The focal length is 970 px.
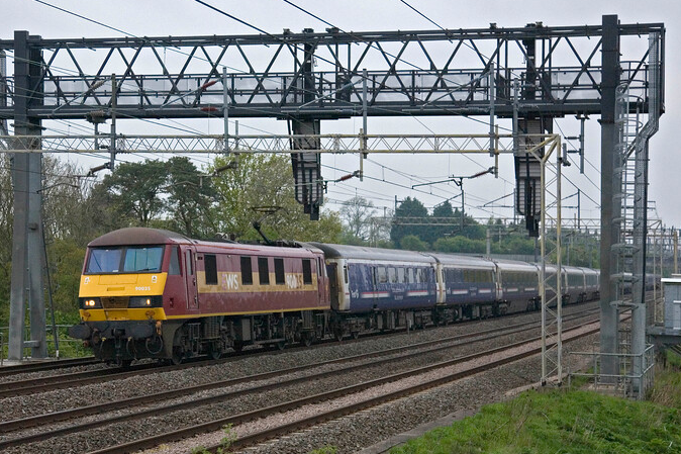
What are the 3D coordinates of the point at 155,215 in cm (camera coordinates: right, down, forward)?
(-971, -58, 5068)

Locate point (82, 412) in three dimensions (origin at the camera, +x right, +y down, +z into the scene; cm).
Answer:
(-411, 295, 1534)

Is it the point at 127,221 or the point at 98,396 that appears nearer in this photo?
the point at 98,396

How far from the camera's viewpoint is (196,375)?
67.5 feet

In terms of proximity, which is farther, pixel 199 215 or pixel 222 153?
pixel 199 215

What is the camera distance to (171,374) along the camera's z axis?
2015 cm

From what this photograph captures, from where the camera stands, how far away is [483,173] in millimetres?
31474

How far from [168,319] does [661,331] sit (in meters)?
15.4

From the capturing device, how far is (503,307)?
2082 inches

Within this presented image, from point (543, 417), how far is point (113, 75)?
15307 millimetres

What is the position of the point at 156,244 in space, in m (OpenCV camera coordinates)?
(-4.16, 0.39, 21.83)

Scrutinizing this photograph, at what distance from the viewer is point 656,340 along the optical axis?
2907cm

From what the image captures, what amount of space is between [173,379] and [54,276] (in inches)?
1033

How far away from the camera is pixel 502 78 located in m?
26.9

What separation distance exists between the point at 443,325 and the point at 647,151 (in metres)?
22.3

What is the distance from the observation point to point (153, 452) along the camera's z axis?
12.3 m

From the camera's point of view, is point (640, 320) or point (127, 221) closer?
point (640, 320)

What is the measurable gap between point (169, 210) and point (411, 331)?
54.7 feet

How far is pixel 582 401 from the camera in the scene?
19070mm

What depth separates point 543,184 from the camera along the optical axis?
20.3 m

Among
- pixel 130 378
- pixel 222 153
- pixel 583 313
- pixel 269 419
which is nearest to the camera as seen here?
pixel 269 419

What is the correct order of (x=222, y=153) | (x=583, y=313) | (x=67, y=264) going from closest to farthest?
(x=222, y=153)
(x=67, y=264)
(x=583, y=313)

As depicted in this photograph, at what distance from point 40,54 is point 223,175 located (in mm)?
21538
